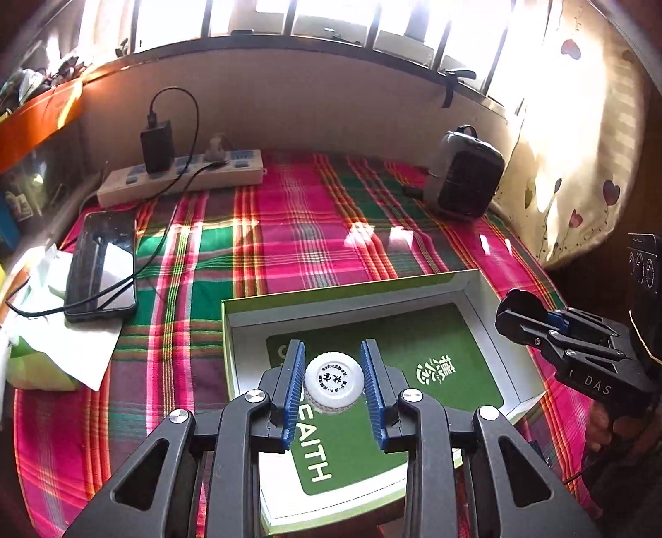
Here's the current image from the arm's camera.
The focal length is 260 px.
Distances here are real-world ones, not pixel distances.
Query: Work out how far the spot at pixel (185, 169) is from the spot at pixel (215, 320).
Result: Approximately 23.4 cm.
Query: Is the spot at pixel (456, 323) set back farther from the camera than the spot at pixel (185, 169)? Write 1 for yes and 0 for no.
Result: 0
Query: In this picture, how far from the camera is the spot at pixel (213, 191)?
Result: Somewhere near 29.9 cm.
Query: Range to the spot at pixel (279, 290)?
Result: Around 21.7 cm.
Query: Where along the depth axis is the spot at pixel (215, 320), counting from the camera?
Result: The camera is 18.3 cm from the spot at pixel (215, 320).
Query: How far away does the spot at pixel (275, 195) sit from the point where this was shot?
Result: Its depth is about 31.3 cm.
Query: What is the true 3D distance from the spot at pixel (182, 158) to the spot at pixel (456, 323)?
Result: Roughly 42.2 cm.
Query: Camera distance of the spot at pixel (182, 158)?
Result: The camera is 30.6 cm from the spot at pixel (182, 158).
